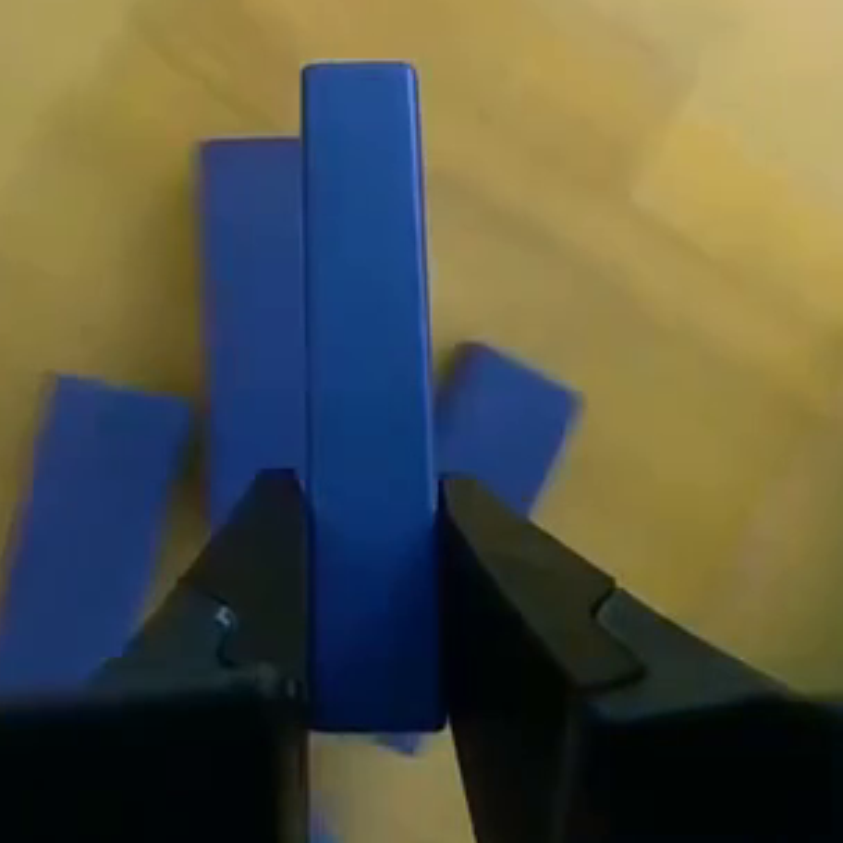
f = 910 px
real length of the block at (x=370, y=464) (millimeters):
76
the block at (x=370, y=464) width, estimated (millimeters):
14
